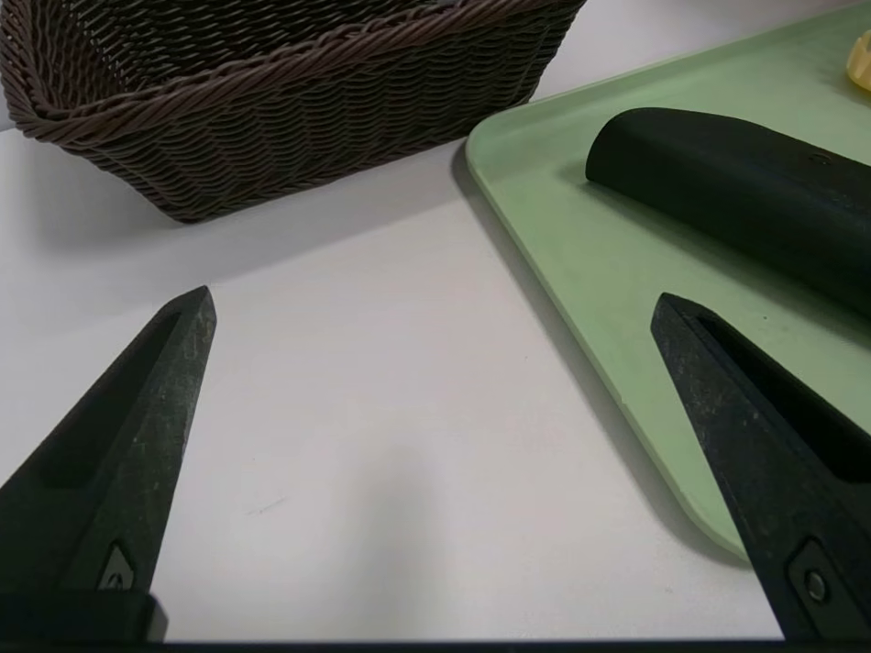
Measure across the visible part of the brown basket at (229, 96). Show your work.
Actual size ≈ 25.5 cm
Edge pixels: (8, 107), (509, 107)
Apparent size = 509 − 8 = 501 px
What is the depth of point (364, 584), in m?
0.22
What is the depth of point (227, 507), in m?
0.24
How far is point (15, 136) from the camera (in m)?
0.42
